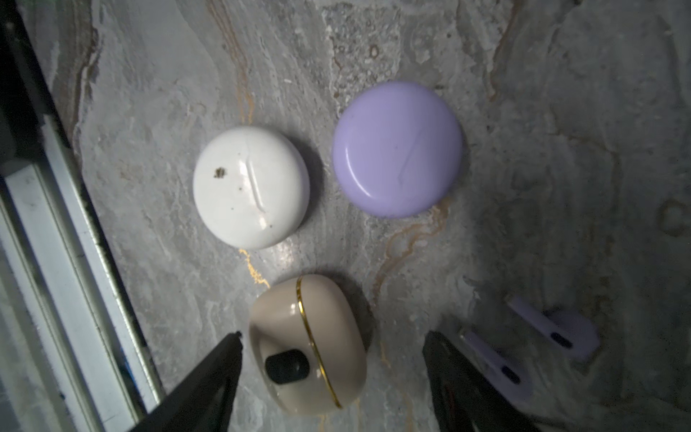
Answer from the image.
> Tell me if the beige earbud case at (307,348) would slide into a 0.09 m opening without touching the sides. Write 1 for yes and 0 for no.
1
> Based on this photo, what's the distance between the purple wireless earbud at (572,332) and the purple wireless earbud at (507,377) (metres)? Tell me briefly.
Around 0.030 m.
